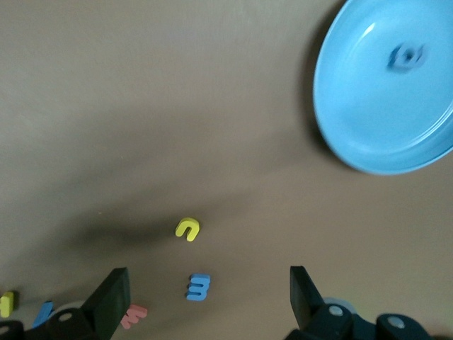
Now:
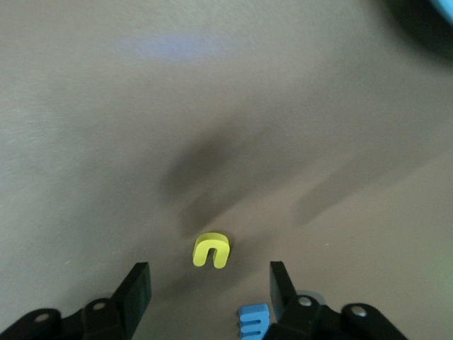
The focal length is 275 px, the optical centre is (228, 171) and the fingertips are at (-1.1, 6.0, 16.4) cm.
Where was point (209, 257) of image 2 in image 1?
[185, 232]
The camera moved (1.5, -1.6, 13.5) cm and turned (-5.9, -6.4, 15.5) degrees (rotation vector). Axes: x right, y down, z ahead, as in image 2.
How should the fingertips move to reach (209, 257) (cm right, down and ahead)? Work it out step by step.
Same point in image 1: (185, 232)
Lens distortion: small
With the camera's turn undone = (185, 232) rotated by (5.9, 6.4, -15.5) degrees = (230, 208)
Shift in y = 208 − 257 = -49 px
Pixels from centre = 208 − 171 = 37 px
Depth = (focal length × move down − pixels from centre × move ahead) / shift = (275 × (-1.6) − 37 × 13.5) / (-49) = (-440 − 499.5) / (-49) = -939.5 / (-49) = 19.2 cm
Right of the camera = (x − centre x) × depth / focal length = (209 − 228) × 19.2 / 275 = -1.3 cm
Down from the camera = (y − centre y) × depth / focal length = (257 − 171) × 19.2 / 275 = 6.0 cm
From the fingertips = (right, down, depth) − fingertips = (-1.3, 6.0, 19.2) − (-1.1, 6.0, 16.4) = (-0.2, 0.0, 2.8) cm
If I closed now, would that point be between the fingertips? no
